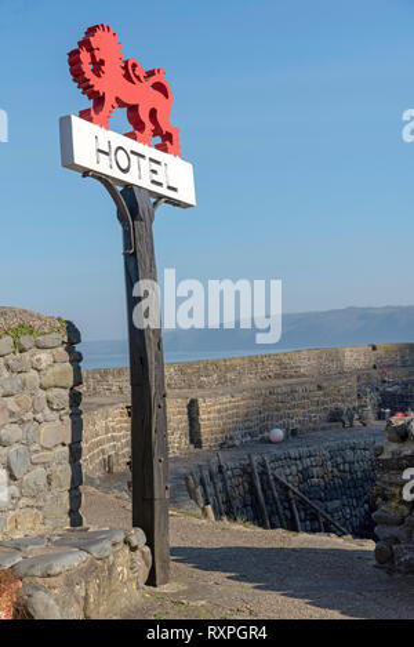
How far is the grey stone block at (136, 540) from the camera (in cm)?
609.4
